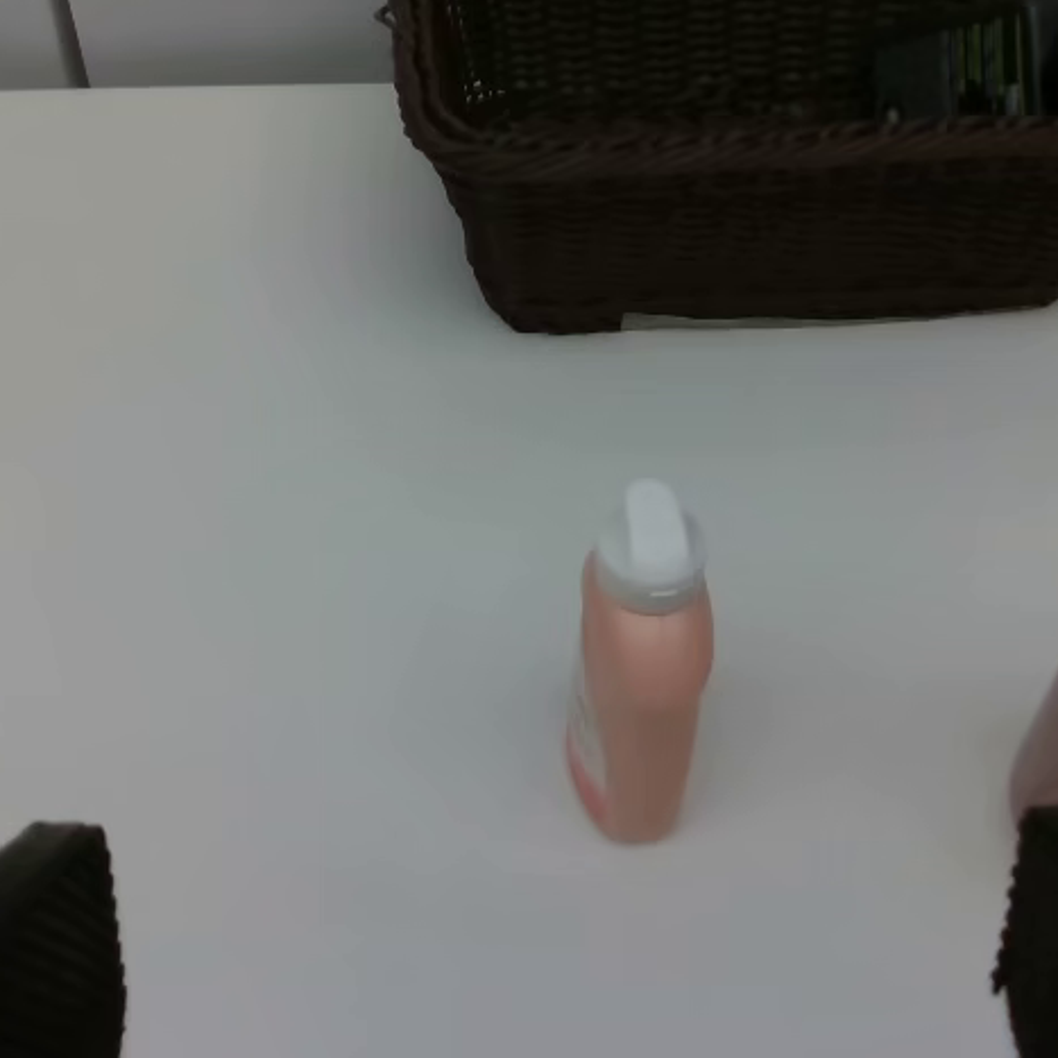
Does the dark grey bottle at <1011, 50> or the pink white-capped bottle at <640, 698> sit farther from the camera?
Of the dark grey bottle at <1011, 50> and the pink white-capped bottle at <640, 698>, the one farther from the camera is the dark grey bottle.
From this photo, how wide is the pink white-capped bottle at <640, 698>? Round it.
The real width of the pink white-capped bottle at <640, 698> is roughly 4 centimetres.
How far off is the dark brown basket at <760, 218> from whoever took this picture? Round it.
The estimated depth of the dark brown basket at <760, 218> from the camera is 48 centimetres.
